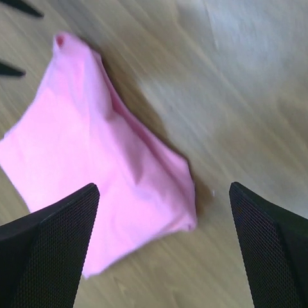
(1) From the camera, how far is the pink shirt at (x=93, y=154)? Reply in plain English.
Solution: Relative to the camera, the pink shirt at (x=93, y=154) sits at a depth of 250 mm.
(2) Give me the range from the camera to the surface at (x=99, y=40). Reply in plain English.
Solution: In this image, the depth of the surface at (x=99, y=40) is roughly 250 mm.
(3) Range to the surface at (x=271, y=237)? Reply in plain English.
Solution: Relative to the camera, the surface at (x=271, y=237) sits at a depth of 84 mm.
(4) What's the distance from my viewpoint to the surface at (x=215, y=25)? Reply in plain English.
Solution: In camera coordinates, the surface at (x=215, y=25) has a depth of 188 mm.
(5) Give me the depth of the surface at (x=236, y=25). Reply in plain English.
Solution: Seen from the camera, the surface at (x=236, y=25) lies at a depth of 179 mm.
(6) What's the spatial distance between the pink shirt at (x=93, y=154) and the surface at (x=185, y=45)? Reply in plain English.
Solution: The pink shirt at (x=93, y=154) and the surface at (x=185, y=45) sit about 130 mm from each other.
